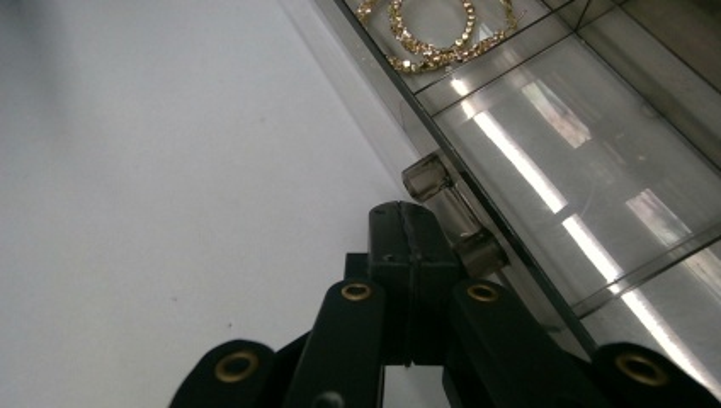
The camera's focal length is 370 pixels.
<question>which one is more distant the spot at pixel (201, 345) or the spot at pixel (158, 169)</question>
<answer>the spot at pixel (158, 169)</answer>
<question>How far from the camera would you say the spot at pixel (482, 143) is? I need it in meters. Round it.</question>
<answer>about 0.12 meters</answer>
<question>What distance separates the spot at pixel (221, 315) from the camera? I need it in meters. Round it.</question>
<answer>about 0.12 meters</answer>
